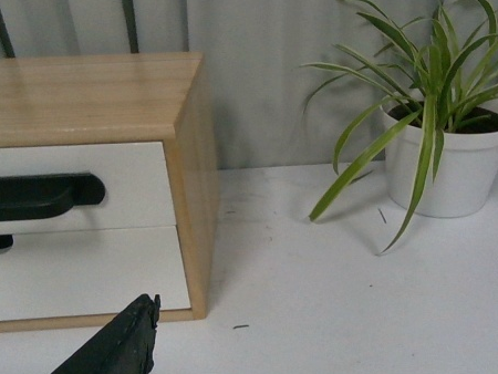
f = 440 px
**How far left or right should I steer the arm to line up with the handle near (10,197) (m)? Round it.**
Approximately 0.22 m left.

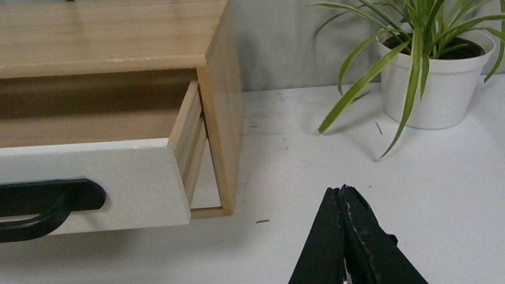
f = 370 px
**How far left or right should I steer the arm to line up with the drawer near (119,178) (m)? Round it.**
Approximately 0.13 m left.

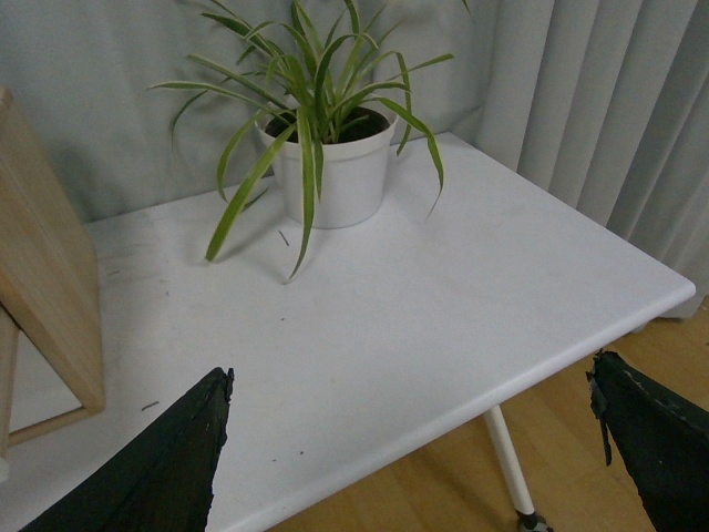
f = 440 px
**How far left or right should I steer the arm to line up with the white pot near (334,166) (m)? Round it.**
Approximately 0.03 m left.

